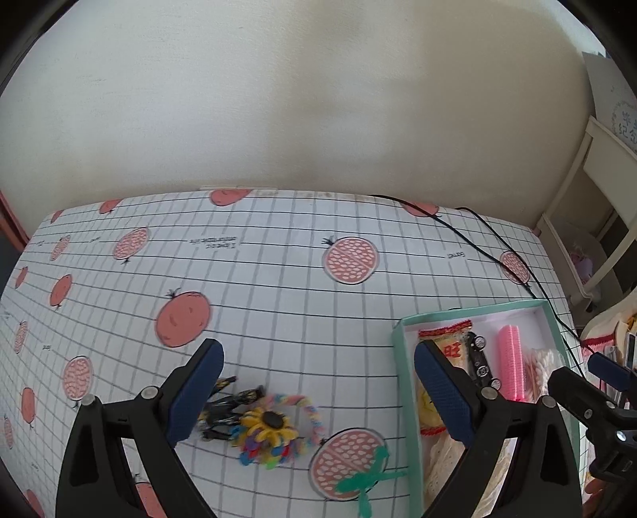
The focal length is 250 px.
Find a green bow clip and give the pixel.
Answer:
(368, 484)

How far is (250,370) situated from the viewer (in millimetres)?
202

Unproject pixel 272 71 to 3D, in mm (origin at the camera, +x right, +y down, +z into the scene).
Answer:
(-65, -293, 261)

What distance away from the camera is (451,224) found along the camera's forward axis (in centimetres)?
32.1

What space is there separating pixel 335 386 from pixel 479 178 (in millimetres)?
433

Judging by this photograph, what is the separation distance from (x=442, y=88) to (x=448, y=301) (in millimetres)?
310

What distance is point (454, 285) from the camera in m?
0.259

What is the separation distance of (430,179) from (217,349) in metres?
0.432

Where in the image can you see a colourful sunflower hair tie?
[271, 432]

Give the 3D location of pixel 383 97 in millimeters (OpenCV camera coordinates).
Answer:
(98, -262, 282)

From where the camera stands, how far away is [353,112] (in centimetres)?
30.9

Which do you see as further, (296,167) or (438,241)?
(296,167)

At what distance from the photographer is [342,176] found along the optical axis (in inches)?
15.99

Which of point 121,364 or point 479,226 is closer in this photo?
point 121,364

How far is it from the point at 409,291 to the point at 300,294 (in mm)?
118

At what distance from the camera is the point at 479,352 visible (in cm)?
17.6

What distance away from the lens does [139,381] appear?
18.3 cm

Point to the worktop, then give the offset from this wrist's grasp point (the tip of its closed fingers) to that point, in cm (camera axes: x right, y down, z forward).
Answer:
[279,287], offset (-4.0, -2.1, 12.4)

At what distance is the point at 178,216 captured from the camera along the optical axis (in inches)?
12.68

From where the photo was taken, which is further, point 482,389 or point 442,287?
point 442,287
